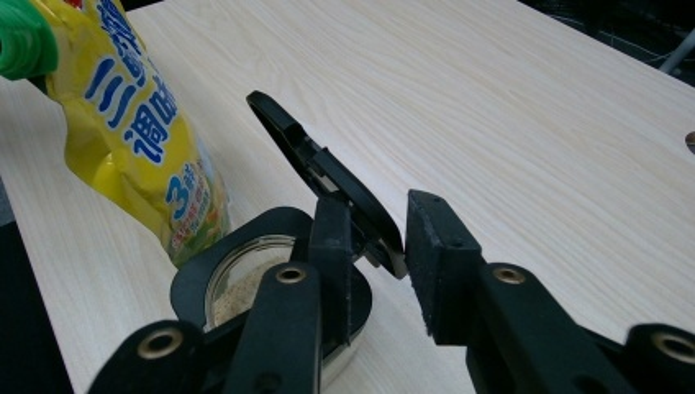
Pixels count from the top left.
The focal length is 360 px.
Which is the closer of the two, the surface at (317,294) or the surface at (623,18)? The surface at (317,294) is closest.
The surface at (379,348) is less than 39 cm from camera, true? Yep
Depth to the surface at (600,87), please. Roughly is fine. It's 38 cm away.
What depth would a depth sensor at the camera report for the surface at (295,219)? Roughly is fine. About 17 cm.
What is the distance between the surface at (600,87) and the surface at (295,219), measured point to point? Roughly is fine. Straight line: 39 cm.
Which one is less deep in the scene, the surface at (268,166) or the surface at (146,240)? It looks like the surface at (146,240) is nearer.
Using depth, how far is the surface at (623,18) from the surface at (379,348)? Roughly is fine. ~210 cm
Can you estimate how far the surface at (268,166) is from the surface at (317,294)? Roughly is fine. Close to 25 cm.
